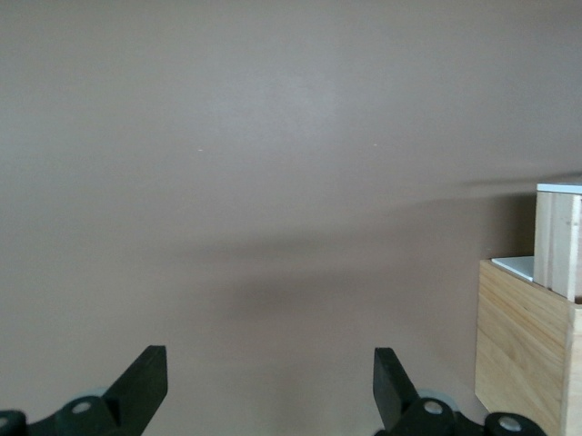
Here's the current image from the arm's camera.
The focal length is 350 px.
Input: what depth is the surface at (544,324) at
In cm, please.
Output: That's 44.2 centimetres.
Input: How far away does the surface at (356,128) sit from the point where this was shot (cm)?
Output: It's roughly 55.3 centimetres from the lens.
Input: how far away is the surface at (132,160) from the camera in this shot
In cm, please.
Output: Somewhere near 55.4 centimetres.
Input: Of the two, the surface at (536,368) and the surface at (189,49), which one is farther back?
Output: The surface at (189,49) is further away.
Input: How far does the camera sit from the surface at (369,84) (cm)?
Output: 54.3 centimetres from the camera.
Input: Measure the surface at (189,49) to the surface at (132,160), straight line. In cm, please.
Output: Approximately 19.2 centimetres.
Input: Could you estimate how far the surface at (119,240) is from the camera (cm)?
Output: Somewhere near 57.5 centimetres.
